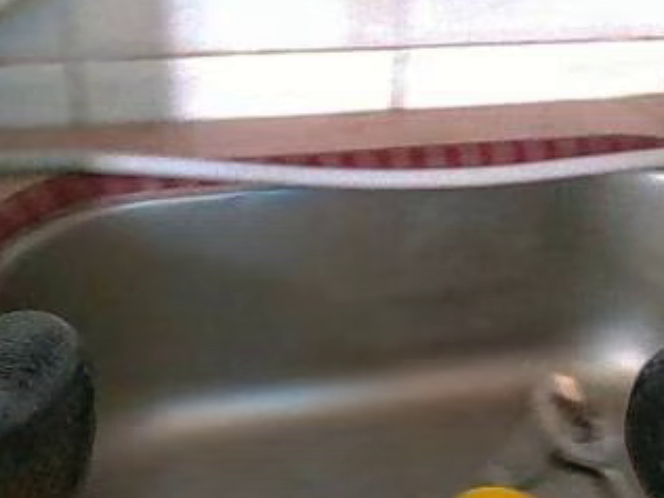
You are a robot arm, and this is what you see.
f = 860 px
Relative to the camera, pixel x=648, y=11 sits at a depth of 540 millimetres.
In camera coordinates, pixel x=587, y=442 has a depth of 465 millimetres.
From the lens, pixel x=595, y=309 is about 501 millimetres away.
